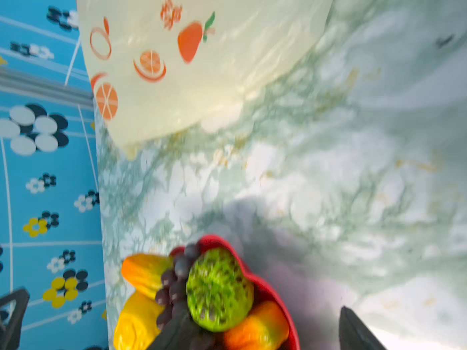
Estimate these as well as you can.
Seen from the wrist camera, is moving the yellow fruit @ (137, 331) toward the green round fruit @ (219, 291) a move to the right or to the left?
right
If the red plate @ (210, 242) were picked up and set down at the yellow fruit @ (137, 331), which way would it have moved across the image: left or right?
left
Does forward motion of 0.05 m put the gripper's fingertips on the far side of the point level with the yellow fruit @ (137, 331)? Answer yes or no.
no
